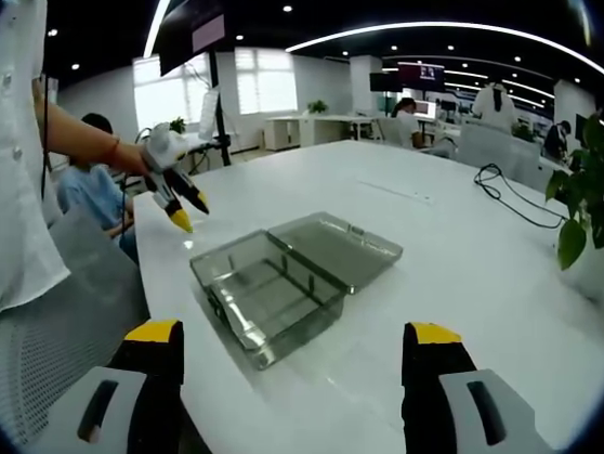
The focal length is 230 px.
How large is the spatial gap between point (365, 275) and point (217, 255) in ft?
0.615

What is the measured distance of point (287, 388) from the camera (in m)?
0.167

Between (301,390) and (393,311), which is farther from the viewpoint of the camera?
(393,311)

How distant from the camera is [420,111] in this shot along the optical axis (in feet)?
7.357

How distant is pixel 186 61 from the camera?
736 millimetres

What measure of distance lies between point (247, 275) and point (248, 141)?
518.4 cm

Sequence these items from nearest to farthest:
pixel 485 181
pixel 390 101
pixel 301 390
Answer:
pixel 301 390
pixel 485 181
pixel 390 101

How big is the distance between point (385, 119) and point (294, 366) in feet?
7.699

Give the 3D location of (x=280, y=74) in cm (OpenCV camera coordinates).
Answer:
(-48.6, -376.8, 474.2)

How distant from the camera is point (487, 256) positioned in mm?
295

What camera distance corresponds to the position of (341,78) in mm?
5675

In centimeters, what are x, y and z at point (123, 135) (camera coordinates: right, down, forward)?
(-351.8, -180.4, 326.5)

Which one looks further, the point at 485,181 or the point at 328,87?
the point at 328,87

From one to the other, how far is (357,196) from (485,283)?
0.352 metres

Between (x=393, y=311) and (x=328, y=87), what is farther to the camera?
(x=328, y=87)

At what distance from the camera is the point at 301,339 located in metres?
0.199

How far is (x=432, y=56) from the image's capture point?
390.8 cm

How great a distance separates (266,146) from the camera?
16.053 ft

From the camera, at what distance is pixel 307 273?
26.7 cm

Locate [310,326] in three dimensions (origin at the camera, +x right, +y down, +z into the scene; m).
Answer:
(0.008, 0.092, 0.199)

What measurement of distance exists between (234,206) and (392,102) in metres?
3.745

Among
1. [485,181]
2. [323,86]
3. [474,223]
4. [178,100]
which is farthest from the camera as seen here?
[323,86]

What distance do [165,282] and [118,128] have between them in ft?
16.044
